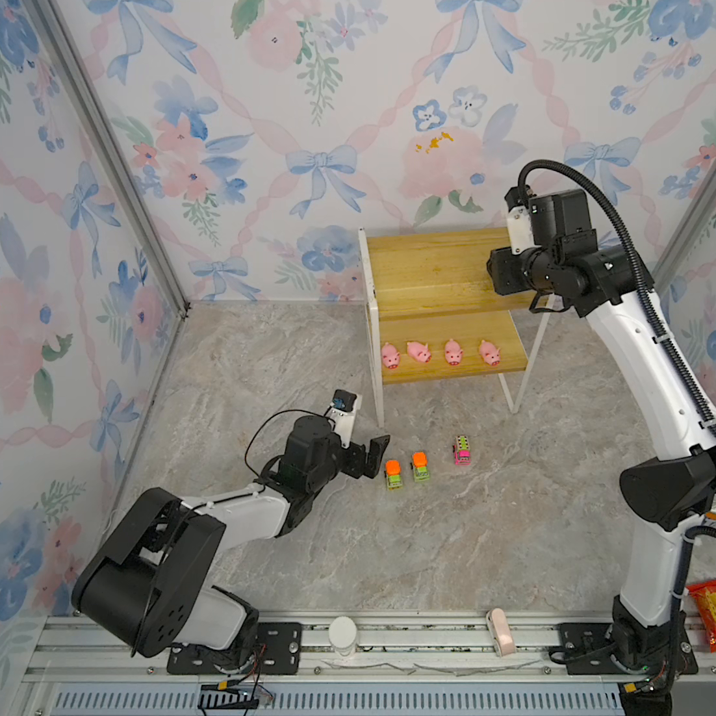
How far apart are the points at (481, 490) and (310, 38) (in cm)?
85.0
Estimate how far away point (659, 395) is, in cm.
50.4
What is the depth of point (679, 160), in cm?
96.4
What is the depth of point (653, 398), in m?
0.511
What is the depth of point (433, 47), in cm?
81.8
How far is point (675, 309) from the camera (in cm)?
115.6
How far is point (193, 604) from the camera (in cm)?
47.4
